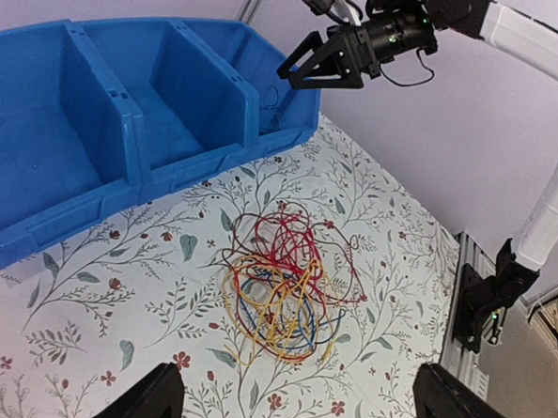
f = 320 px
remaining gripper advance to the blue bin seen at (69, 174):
215 millimeters.
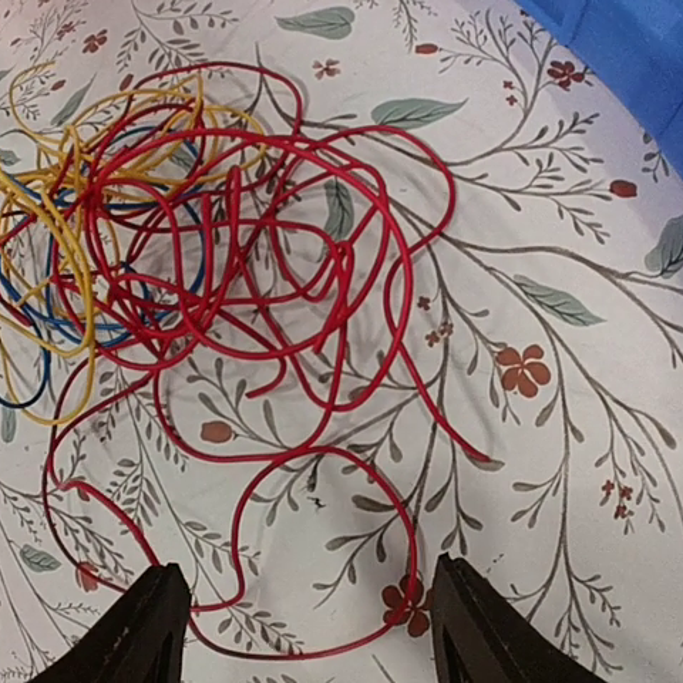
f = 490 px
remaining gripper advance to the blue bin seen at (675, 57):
33 millimeters.
